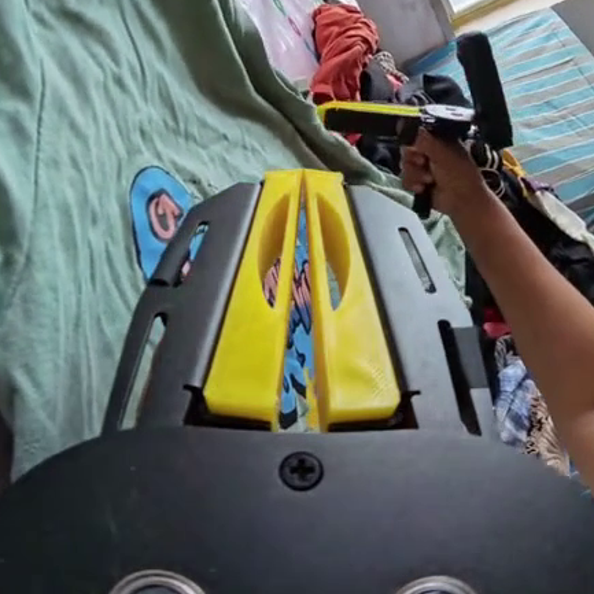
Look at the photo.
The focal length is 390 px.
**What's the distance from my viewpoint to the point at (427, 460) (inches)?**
2.3

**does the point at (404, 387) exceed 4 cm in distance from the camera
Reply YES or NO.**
YES

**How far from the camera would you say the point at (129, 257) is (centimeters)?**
17.2

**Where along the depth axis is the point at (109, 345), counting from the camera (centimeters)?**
15.3

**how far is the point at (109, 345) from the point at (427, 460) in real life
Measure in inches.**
5.3

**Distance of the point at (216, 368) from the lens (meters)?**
0.075

